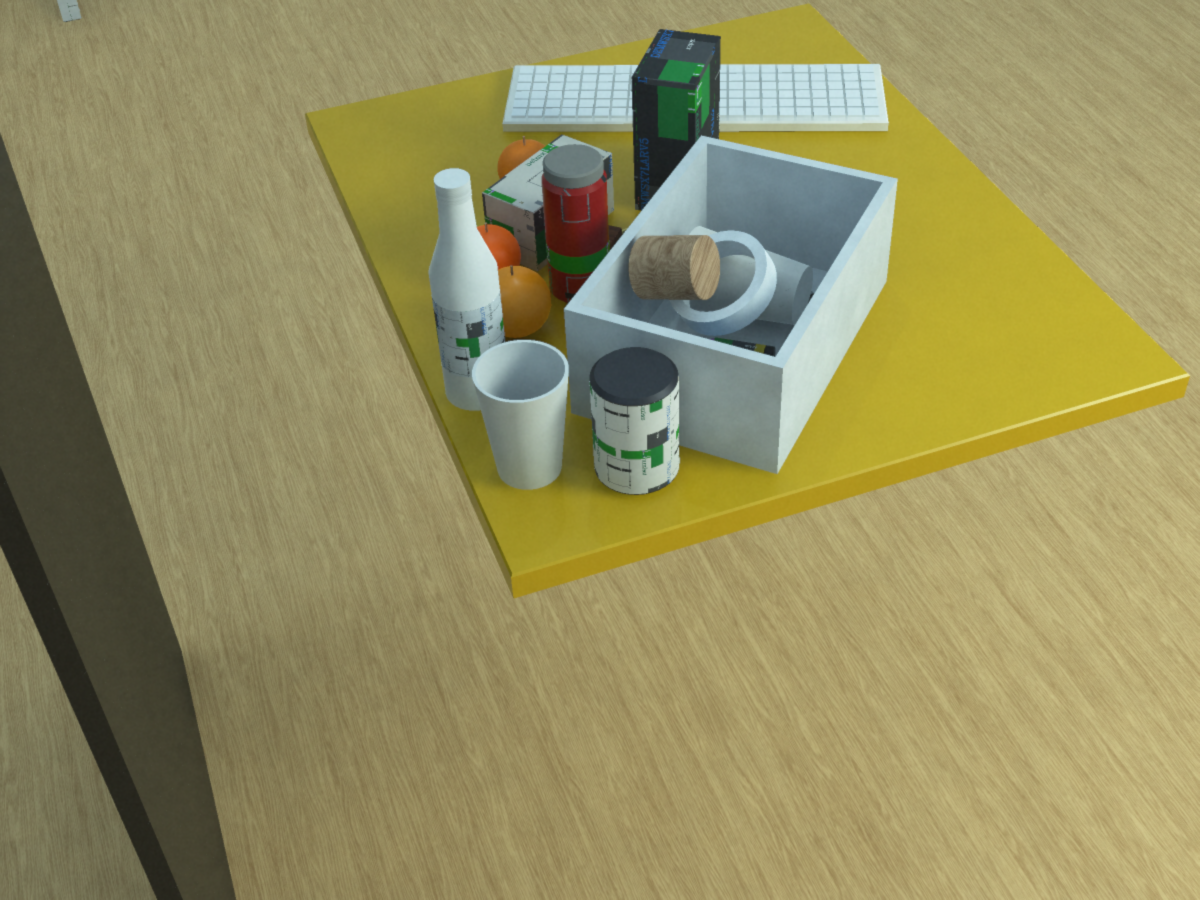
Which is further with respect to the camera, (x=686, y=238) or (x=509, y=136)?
(x=509, y=136)

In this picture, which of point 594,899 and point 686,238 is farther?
point 594,899

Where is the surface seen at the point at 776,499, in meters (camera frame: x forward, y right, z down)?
(1.320, 0.151, 0.042)

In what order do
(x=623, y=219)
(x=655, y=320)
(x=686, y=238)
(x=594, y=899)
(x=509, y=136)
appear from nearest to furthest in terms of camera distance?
(x=686, y=238) < (x=655, y=320) < (x=623, y=219) < (x=509, y=136) < (x=594, y=899)

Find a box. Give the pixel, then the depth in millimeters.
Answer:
[672,105], 1539 millimeters

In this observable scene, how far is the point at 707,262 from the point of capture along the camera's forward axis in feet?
4.503

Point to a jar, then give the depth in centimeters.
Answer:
(574,216), 144.5 centimeters

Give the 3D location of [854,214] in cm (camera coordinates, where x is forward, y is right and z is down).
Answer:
(148.5, 24.5, -22.7)

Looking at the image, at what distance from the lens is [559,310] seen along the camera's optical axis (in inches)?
59.79

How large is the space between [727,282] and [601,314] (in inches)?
6.89

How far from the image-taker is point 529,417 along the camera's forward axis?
4.157 ft

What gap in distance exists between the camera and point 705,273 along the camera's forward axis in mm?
1370

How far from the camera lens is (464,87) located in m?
1.841

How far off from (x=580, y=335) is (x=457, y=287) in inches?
4.47

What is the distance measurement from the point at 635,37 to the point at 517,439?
254.9cm

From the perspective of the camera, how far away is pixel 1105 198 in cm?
308.7

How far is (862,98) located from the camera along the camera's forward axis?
5.775 feet

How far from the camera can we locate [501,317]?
137.3 cm

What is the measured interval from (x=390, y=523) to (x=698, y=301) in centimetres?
115.4
